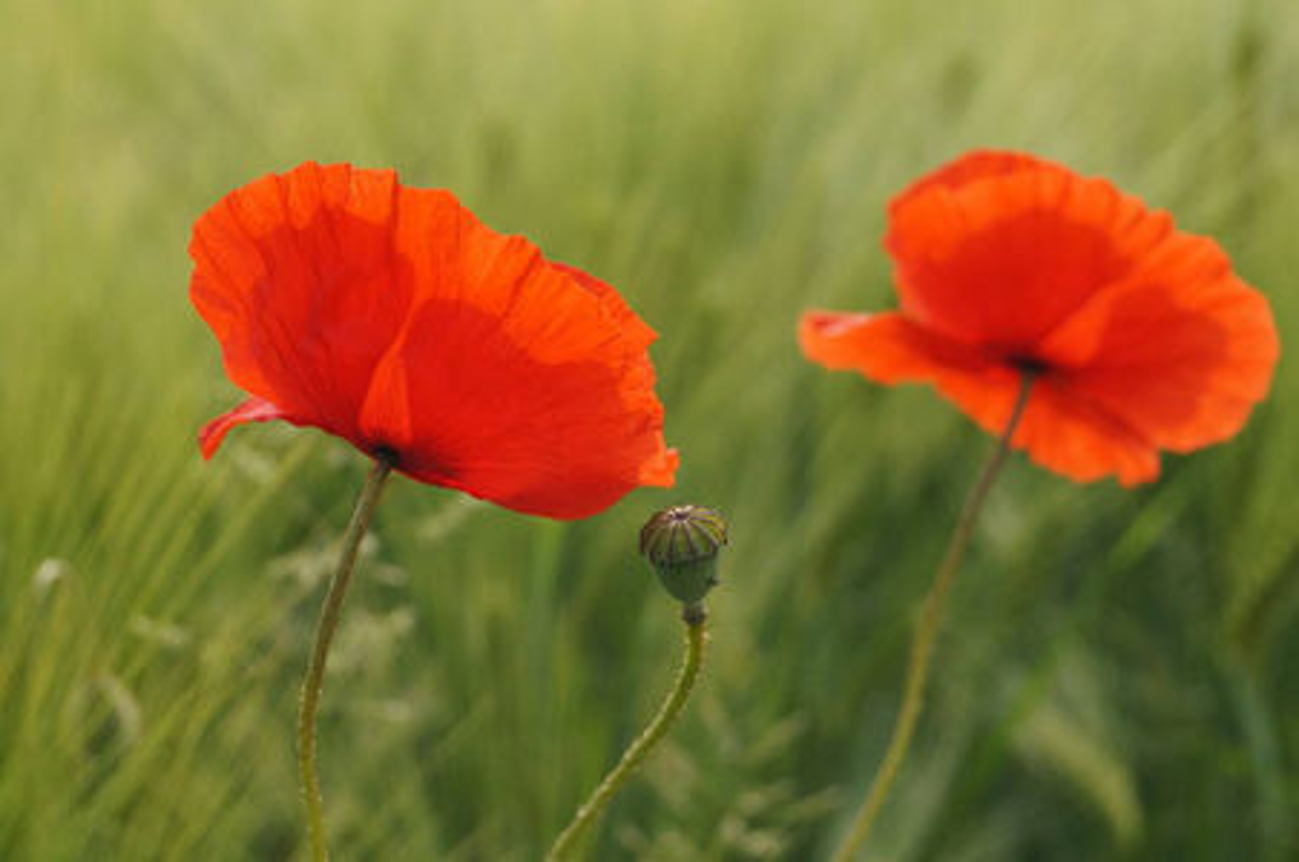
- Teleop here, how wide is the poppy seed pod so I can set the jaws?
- About 0.5 inches, judging by the image.
